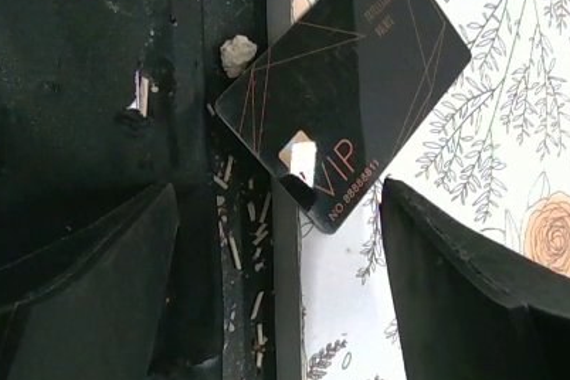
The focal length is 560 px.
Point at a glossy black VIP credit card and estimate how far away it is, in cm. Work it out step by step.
Pixel: (331, 101)
Edges: (296, 22), (407, 138)
Apparent span = sqrt((407 - 296)^2 + (138 - 22)^2) = 161 px
Real span ≈ 5.3 cm
Depth = focal length * real span / apparent span = 560 * 5.3 / 161 = 18.4 cm
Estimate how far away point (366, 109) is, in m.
0.17
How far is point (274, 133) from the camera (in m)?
0.16
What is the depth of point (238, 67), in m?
0.17
